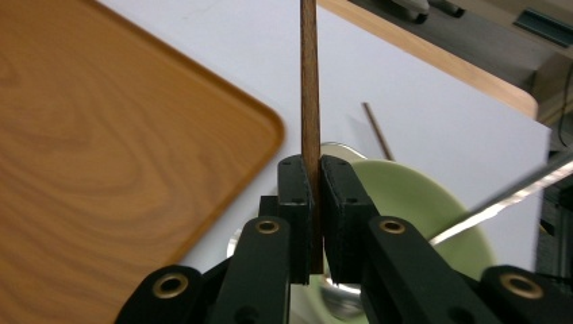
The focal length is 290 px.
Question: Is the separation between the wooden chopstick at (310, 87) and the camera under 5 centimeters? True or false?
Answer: False

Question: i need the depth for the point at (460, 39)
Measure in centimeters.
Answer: 164.9 centimeters or so.

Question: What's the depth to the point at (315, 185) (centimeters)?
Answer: It's roughly 10.0 centimeters from the lens.

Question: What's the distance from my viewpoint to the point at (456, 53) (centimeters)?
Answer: That's 156.3 centimeters.

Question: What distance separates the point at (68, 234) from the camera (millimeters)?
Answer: 197 millimeters, roughly.

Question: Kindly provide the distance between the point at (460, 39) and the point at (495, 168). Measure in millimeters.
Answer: Around 1703 millimeters.

